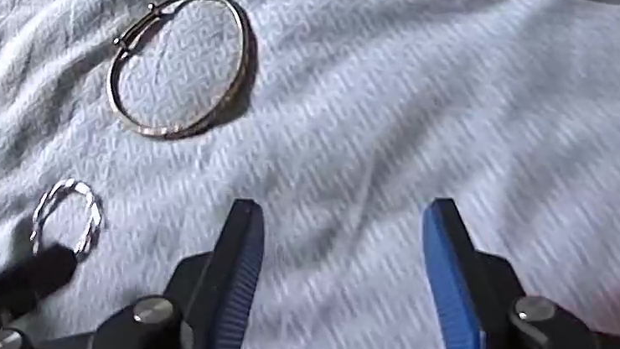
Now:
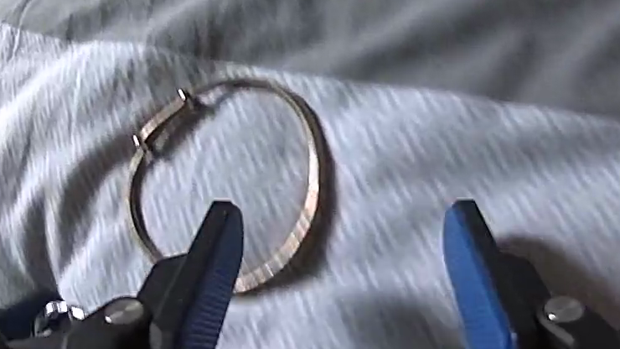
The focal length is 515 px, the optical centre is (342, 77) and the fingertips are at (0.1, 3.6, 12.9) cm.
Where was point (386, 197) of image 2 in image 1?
[291, 55]
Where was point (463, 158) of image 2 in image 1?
[343, 24]
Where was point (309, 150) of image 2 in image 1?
[238, 32]
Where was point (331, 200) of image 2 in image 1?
[253, 62]
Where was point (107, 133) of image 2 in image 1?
[96, 41]
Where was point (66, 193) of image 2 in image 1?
[59, 86]
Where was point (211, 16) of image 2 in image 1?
out of view
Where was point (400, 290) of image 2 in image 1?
[301, 114]
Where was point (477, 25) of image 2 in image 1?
out of view
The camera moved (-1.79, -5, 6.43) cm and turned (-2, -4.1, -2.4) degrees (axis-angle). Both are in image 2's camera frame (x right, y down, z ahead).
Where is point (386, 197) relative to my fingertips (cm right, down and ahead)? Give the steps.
Match in image 1: (291, 55)
Lens distortion: small
Corrected for the turn = (291, 55) rotated by (2, 4.1, 2.4) degrees = (329, 36)
Shift in y = 36 − 197 = -161 px
Pixels from centre = 36 − 77 = -41 px
Depth = (focal length × move down − pixels from centre × move ahead) ÷ shift = (515 × (-5) − (-41) × 6.43) ÷ (-161) = (-2575 − (-263.63)) ÷ (-161) = -2311.37 ÷ (-161) = 14.4 cm
Right of the camera = (x − centre x) × depth ÷ focal length = (386 − 342) × 14.4 ÷ 515 = 1.2 cm
Down from the camera = (y − centre y) × depth ÷ focal length = (197 − 77) × 14.4 ÷ 515 = 3.4 cm
From the fingertips = (right, down, depth) − fingertips = (1.2, 3.4, 14.4) − (0.1, 3.6, 12.9) = (1.1, -0.2, 1.5) cm
Is that point where the fingertips would close? maybe
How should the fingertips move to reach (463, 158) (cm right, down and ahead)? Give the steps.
Match in image 1: (343, 24)
Lens distortion: small
Corrected for the turn = (343, 24) rotated by (2, 4.1, 2.4) degrees = (383, 6)
Shift in y = 6 − 158 = -152 px
Pixels from centre = 6 − 77 = -71 px
Depth = (focal length × move down − pixels from centre × move ahead) ÷ shift = (515 × (-5) − (-71) × 6.43) ÷ (-152) = (-2575 − (-456.53)) ÷ (-152) = -2118.47 ÷ (-152) = 13.9 cm
Right of the camera = (x − centre x) × depth ÷ focal length = (463 − 342) × 13.9 ÷ 515 = 3.3 cm
Down from the camera = (y − centre y) × depth ÷ focal length = (158 − 77) × 13.9 ÷ 515 = 2.2 cm
From the fingertips = (right, down, depth) − fingertips = (3.3, 2.2, 13.9) − (0.1, 3.6, 12.9) = (3.2, -1.4, 1.0) cm
Is that point where the fingertips would close? maybe
